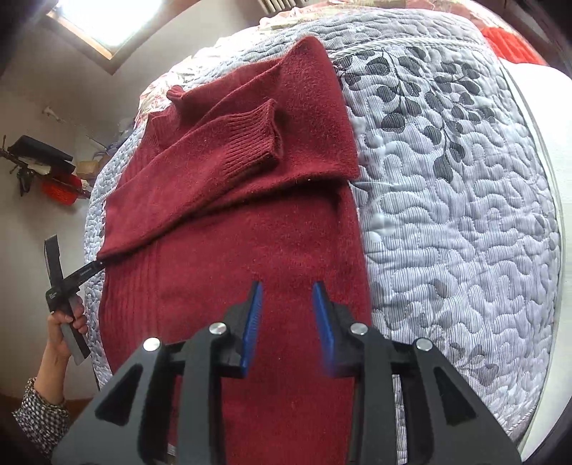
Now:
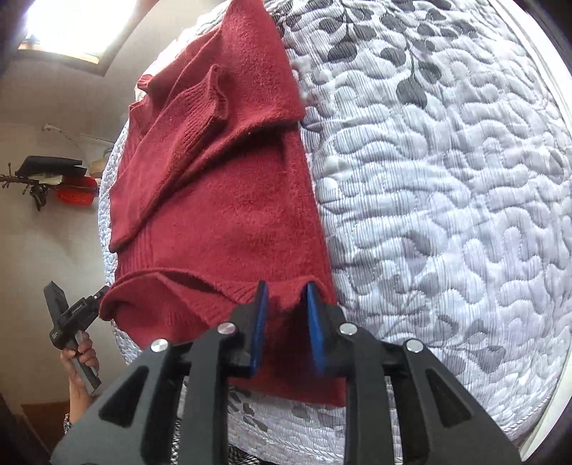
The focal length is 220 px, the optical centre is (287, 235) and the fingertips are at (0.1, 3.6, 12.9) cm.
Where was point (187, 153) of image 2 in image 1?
[227, 182]
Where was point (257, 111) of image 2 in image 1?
[315, 160]
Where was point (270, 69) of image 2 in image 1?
[336, 125]
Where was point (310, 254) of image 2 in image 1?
[358, 298]
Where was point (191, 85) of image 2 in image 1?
[234, 111]
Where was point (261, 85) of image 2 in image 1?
[324, 136]
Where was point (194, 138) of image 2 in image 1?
[238, 168]
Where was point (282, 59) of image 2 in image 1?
[346, 117]
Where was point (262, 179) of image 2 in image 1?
[312, 225]
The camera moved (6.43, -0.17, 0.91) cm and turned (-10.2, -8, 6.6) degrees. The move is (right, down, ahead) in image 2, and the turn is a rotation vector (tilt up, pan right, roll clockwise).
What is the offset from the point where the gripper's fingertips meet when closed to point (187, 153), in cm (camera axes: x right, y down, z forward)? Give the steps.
Match in image 1: (227, 182)
Lens distortion: too large to triangulate
Depth by eye ≈ 20.5 cm
Right of the camera ≈ -10.6 cm
Down from the camera ≈ -8.7 cm
From the fingertips = (right, down, depth) − fingertips = (-10.6, -8.7, 20.5) − (0.1, 3.6, 12.9) = (-10.7, -12.3, 7.6) cm
Would closing now pinch that exact spot? no
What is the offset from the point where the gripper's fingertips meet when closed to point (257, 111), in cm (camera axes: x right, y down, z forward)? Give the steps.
Match in image 1: (315, 160)
Lens distortion: large, but it mostly cancels out here
With the camera's turn undone = (315, 160) rotated by (10.2, 8, -6.6) degrees = (338, 105)
Disparity in x = 338 − 257 = 81 px
Pixels from centre = 338 − 287 = 51 px
Depth = (focal length × move right − pixels from centre × move ahead) ÷ disparity = (220 × 6.43 − 51 × 0.91) ÷ 81 = (1414.6 − 46.41) ÷ 81 = 1368.19 ÷ 81 = 16.9 cm
Right of the camera ≈ -2.6 cm
Down from the camera ≈ -10.9 cm
From the fingertips = (right, down, depth) − fingertips = (-2.6, -10.9, 16.9) − (0.1, 3.6, 12.9) = (-2.7, -14.5, 4.0) cm
Would closing now pinch that exact spot? no
